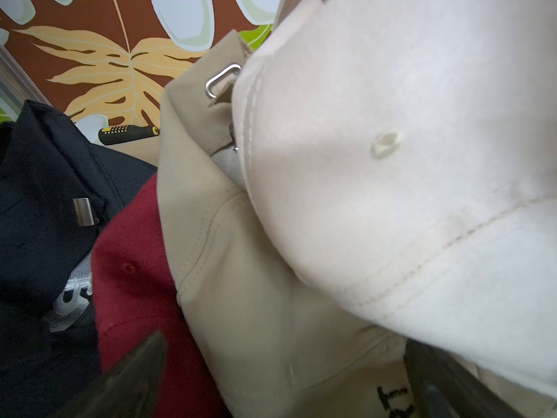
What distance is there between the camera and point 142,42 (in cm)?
35.9

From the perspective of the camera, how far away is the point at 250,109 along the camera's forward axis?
0.078 meters

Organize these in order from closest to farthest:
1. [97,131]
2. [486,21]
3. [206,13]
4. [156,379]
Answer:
[486,21]
[156,379]
[206,13]
[97,131]

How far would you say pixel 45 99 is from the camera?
397mm

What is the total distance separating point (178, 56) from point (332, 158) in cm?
40.5

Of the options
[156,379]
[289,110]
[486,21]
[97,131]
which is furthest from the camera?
[97,131]

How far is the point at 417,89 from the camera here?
2.12 inches

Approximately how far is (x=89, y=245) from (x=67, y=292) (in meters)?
0.035

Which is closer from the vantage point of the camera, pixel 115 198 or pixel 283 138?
pixel 283 138

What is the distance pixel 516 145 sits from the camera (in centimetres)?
4.9

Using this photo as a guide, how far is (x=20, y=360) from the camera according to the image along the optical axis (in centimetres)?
12.1

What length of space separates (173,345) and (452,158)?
4.63 inches

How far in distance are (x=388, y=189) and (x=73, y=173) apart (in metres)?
0.215

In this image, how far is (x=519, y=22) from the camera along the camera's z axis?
0.046 meters

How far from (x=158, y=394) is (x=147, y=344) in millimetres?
22

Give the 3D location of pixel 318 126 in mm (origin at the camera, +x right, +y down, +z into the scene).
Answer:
(11, -21, 67)

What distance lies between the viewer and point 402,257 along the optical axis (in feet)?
0.195

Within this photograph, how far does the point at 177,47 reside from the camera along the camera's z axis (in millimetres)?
367

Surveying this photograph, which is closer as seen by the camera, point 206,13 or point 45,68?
point 206,13

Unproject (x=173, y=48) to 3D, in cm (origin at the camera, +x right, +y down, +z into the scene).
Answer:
(-15.5, -22.2, 36.8)

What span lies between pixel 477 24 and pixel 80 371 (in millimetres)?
203

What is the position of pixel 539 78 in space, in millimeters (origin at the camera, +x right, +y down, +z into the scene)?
(51, -24, 46)

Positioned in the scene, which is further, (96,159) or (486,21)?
(96,159)
